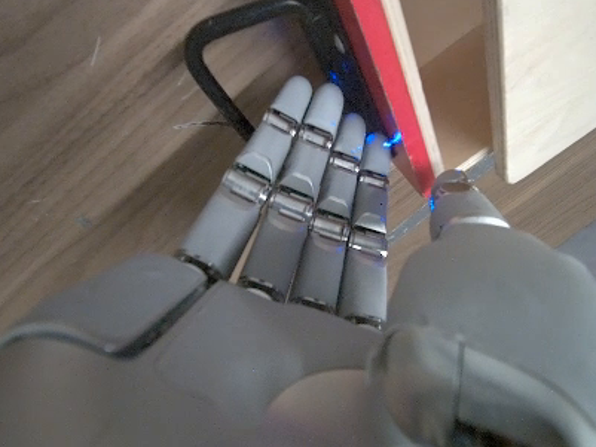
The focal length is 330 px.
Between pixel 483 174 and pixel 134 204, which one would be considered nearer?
pixel 134 204

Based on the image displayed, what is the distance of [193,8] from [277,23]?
43 millimetres

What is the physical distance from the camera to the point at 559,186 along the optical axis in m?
0.376

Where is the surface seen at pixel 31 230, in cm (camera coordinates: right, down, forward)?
(-16.1, 0.5, 22.2)

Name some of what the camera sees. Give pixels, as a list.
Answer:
- black handle (226, 20)

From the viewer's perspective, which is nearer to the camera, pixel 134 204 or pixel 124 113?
pixel 124 113

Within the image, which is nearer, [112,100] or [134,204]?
[112,100]

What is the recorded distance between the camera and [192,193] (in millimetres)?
239

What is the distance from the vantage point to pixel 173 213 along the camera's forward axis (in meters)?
0.243

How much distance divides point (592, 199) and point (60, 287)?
0.605 m

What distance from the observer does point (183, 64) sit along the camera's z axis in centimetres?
19.0

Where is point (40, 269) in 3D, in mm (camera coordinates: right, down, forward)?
(-168, 29, 239)

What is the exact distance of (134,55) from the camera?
18.2 cm

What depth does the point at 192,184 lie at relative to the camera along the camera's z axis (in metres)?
0.235

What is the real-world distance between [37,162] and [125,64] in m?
0.072

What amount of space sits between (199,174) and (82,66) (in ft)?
0.260

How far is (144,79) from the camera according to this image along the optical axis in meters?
0.189

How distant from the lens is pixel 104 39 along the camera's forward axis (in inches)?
6.87
